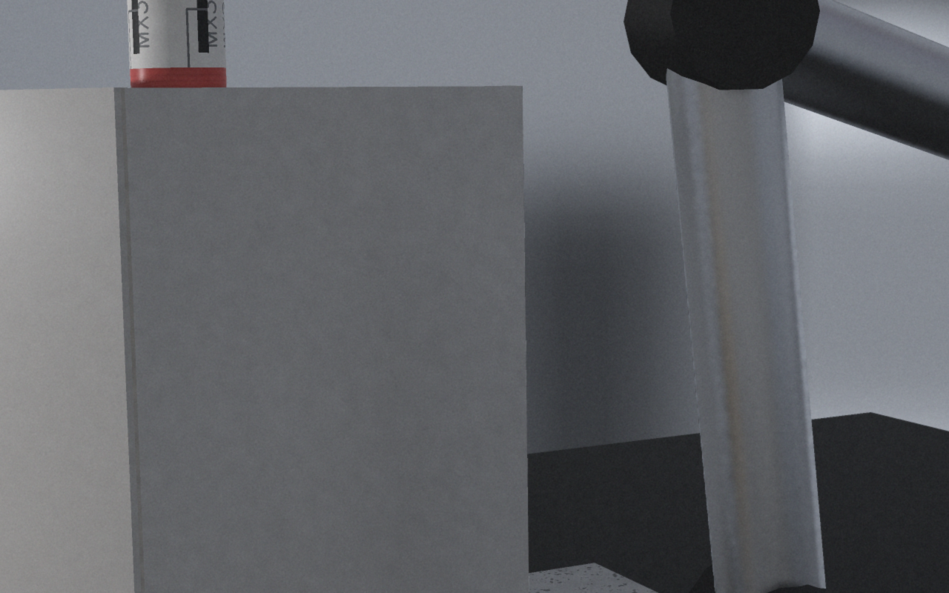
- viewer distance to the point at (502, 557): 151cm.
- the point at (764, 116) z distance from camera: 109cm.
- measured depth of the point at (648, 476): 623cm.
